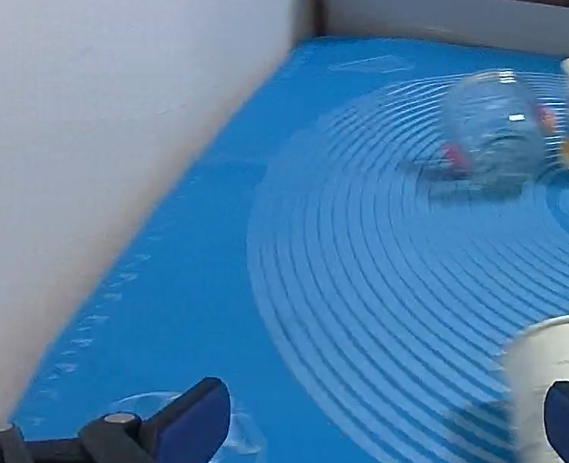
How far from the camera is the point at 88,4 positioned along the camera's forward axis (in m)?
0.33

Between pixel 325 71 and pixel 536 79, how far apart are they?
9.12 inches

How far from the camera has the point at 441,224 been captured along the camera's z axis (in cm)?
36.7

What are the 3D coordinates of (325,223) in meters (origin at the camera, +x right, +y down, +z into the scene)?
(0.028, -0.006, 0.381)

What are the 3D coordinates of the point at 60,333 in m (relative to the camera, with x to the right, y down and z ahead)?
(-0.147, 0.063, 0.344)

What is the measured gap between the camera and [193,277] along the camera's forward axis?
34.9 cm

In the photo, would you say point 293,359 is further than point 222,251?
No

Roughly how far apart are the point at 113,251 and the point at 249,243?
0.10 metres

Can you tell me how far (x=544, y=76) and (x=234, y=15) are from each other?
0.34 meters

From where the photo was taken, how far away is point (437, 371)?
0.892 ft

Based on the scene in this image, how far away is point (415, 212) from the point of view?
1.249 feet

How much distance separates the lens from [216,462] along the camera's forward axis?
0.800 ft

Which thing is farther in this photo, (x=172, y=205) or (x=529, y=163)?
(x=172, y=205)

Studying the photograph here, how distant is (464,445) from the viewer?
23.5 centimetres

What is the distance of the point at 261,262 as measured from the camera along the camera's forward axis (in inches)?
13.99

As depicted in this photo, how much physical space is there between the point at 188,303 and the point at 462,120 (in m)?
0.22

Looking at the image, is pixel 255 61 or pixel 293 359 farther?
pixel 255 61
